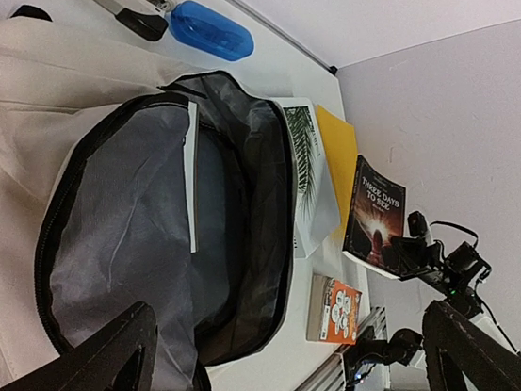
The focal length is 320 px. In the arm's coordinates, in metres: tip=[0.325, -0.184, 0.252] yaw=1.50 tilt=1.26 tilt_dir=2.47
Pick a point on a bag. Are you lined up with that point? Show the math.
Bag: pixel (92, 195)
Spot straight below the gripper: (92, 296)
Gap right in the picture: about -0.016 m
Gap up in the picture: about 0.060 m
Picture right, in the arm's axes = (cos(yaw), sin(yaw)) = (cos(1.50), sin(1.50)) = (0.071, 0.997)
Picture up, in the arm's axes = (-sin(yaw), cos(yaw)) = (-0.997, 0.071)
Move = gap right * picture right + gap up * picture up = -0.016 * (0.071, 0.997) + 0.060 * (-0.997, 0.071) = (-0.061, -0.012) m
New position = tip + move = (0.325, -0.184) + (-0.061, -0.012) = (0.264, -0.196) m
Distance to move = sqrt((-0.061)^2 + (-0.012)^2) = 0.062 m
Lined up (within 0.02 m)? 0.062 >= 0.02, so no
